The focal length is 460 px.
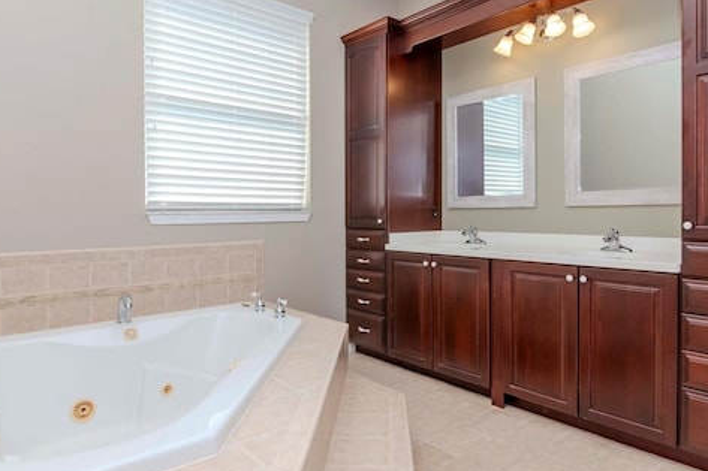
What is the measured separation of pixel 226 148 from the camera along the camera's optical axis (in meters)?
2.73

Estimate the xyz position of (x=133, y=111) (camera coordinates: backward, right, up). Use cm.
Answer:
(-235, -118, 66)

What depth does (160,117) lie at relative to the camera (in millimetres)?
2462

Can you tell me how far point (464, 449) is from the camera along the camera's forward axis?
6.73 ft

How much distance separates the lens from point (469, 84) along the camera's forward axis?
129 inches

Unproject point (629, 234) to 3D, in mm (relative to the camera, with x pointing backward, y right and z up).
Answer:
(-2515, 1476, 13)

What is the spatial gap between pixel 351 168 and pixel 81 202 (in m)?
1.77

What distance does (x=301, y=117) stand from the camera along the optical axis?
122 inches

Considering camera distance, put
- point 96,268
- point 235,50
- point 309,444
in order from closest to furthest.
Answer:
point 309,444 < point 96,268 < point 235,50

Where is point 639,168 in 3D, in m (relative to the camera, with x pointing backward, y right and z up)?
(-2.47, 1.52, 0.36)

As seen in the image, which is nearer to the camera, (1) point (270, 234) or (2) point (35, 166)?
(2) point (35, 166)

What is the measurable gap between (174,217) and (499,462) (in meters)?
1.99

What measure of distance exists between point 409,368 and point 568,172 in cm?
157

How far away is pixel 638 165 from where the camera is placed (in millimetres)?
2475

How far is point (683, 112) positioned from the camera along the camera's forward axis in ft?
6.12

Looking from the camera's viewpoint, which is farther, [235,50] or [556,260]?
[235,50]

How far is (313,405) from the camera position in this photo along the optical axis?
1.39m

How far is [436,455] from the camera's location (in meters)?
1.99

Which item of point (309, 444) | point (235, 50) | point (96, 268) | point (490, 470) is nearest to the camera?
point (309, 444)

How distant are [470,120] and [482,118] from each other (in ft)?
0.32

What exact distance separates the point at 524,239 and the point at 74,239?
2.61 meters

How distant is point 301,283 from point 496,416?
144cm

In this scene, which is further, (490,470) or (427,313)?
(427,313)
